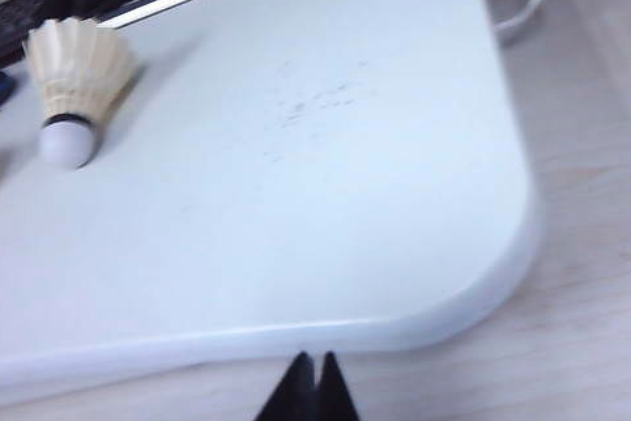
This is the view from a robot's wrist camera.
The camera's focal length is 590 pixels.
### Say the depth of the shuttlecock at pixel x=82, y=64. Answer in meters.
roughly 0.342 meters

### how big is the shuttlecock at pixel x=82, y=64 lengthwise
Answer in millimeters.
roughly 80 millimeters

